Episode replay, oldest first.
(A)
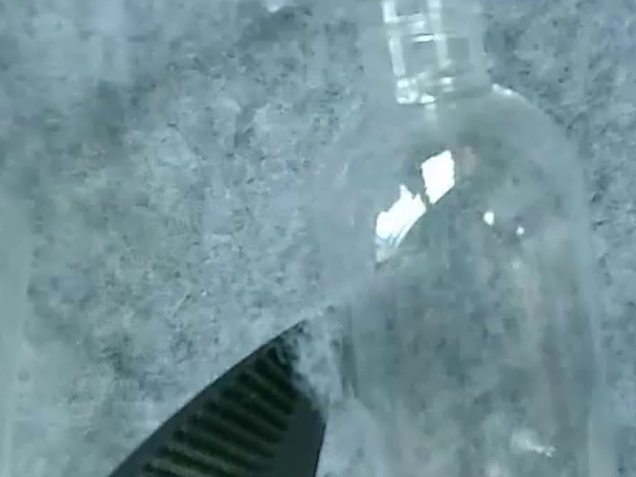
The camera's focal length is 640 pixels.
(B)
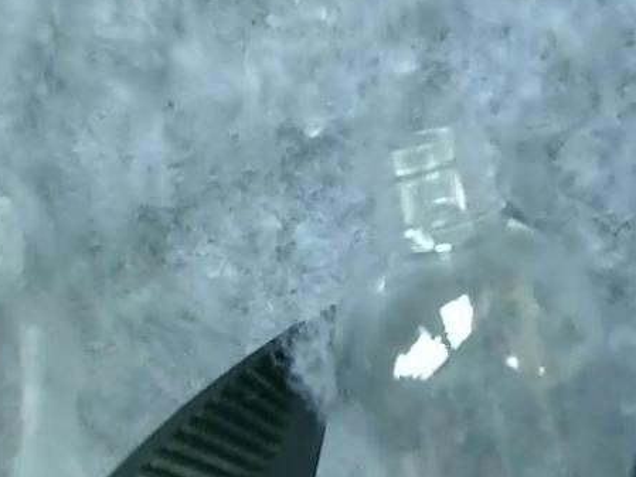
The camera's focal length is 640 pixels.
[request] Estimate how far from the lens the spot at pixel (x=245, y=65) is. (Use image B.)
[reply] The camera is 11.1 cm from the spot at pixel (x=245, y=65).
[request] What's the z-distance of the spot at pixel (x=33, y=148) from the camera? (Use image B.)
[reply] Its depth is about 12.2 cm.
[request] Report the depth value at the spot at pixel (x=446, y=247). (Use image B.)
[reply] It's roughly 11.0 cm from the lens.
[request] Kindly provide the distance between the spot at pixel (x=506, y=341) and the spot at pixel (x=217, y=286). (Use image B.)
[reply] Best guess: 5.5 cm.
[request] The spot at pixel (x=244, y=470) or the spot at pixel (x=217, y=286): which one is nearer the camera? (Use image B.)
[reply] The spot at pixel (x=244, y=470) is in front.
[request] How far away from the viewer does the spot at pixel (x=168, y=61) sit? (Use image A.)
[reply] It's roughly 11.8 cm from the lens.
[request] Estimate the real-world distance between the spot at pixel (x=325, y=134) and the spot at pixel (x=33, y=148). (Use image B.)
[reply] Roughly 5.4 cm.
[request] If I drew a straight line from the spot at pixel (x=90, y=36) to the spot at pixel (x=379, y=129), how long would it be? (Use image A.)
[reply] About 5.5 cm, straight-line.
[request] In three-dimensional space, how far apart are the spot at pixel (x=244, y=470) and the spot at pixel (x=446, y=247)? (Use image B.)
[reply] ~4.9 cm
